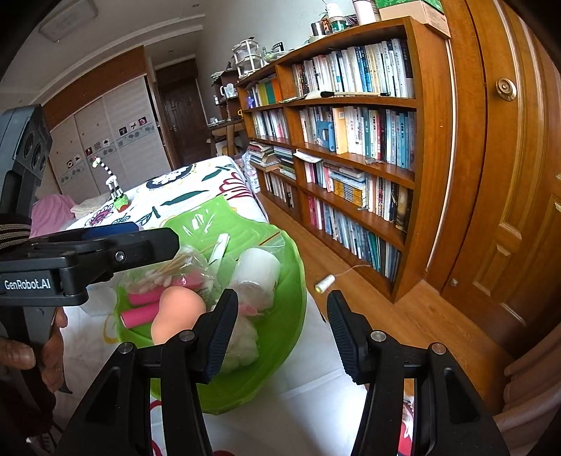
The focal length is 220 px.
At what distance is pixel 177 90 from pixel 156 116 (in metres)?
1.955

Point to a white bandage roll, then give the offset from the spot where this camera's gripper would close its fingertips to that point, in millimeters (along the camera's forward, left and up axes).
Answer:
(258, 268), offset (38, 19, 12)

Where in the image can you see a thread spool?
(324, 282)

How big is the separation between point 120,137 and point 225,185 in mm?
3710

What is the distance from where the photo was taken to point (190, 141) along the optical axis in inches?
176.56

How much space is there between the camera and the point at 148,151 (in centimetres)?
294.0

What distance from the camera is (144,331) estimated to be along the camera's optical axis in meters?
0.142

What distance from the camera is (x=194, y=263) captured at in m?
0.180

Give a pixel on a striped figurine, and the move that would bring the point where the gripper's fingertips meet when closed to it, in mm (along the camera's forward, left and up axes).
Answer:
(114,186), offset (299, 437, 171)

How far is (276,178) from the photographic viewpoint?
5.531 feet

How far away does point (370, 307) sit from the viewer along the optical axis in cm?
90.1

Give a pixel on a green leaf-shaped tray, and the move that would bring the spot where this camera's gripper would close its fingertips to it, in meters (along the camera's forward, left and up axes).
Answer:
(281,333), offset (0.007, 0.001, -0.028)

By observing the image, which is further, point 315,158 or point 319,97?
point 315,158

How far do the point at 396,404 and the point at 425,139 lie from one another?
0.626m

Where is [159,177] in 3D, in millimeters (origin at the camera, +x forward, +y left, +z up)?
(588, 386, 192)

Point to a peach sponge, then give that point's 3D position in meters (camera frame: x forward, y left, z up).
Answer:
[177, 309], at (0.136, 0.074, -0.051)

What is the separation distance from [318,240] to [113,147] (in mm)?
3635

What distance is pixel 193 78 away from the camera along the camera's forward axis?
390.7cm

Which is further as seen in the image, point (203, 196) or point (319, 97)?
point (319, 97)

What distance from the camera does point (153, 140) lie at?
290.1 centimetres

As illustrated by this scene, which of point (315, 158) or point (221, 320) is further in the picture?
point (315, 158)

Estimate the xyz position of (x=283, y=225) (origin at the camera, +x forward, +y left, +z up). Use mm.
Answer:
(1576, -19, 92)
